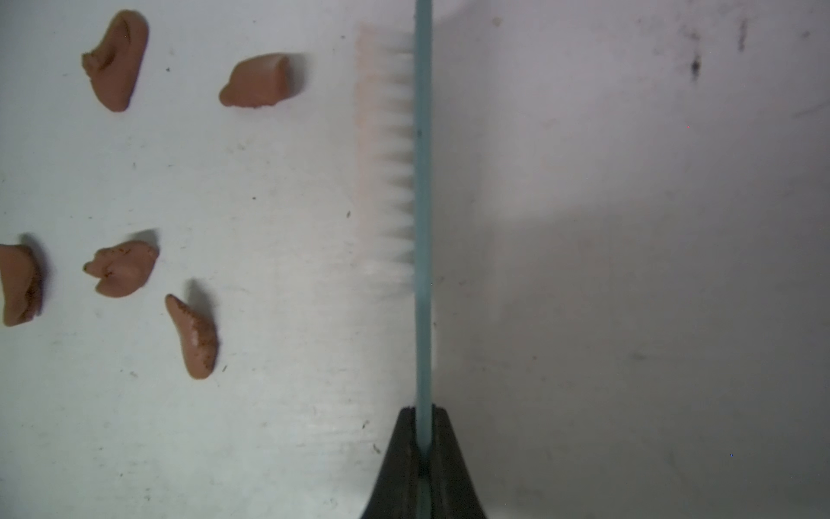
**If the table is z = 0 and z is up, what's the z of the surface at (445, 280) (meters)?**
0.000 metres

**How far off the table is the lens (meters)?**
0.097 metres

